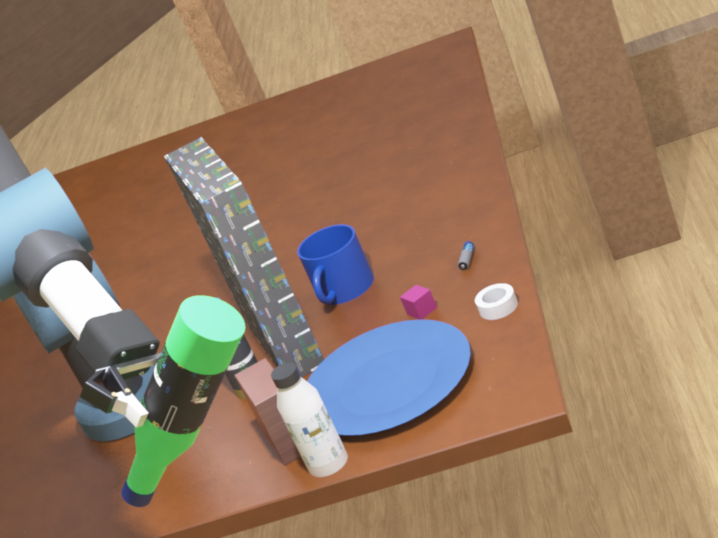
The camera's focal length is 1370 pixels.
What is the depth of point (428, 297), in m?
1.746
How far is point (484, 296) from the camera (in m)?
1.710
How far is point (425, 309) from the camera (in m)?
1.749
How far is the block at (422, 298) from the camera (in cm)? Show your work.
Actual size ≈ 4.1 cm
Edge pixels: (406, 311), (431, 292)
Size in the image = sqrt((431 - 406)^2 + (311 - 292)^2) = 31 px
Depth = focal length * actual size / size in the image = 1370 * 4.1 / 31 = 181.2 cm
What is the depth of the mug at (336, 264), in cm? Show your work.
Actual size ≈ 8.1 cm
Edge pixels: (308, 276), (363, 253)
Size in the image = sqrt((363 - 308)^2 + (276 - 253)^2) = 60 px
Depth = focal length * actual size / size in the image = 1370 * 8.1 / 60 = 184.9 cm
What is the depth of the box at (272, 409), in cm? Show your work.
Actual size ≈ 12.0 cm
Edge pixels: (250, 366), (297, 457)
Size in the image = sqrt((297 - 250)^2 + (457 - 366)^2) = 102 px
Depth = focal length * actual size / size in the image = 1370 * 12.0 / 102 = 161.2 cm
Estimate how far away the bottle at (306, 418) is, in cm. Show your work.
Actual size ≈ 4.7 cm
Edge pixels: (287, 428), (325, 409)
Size in the image = sqrt((325 - 287)^2 + (428 - 409)^2) = 42 px
Depth = focal length * actual size / size in the image = 1370 * 4.7 / 42 = 153.3 cm
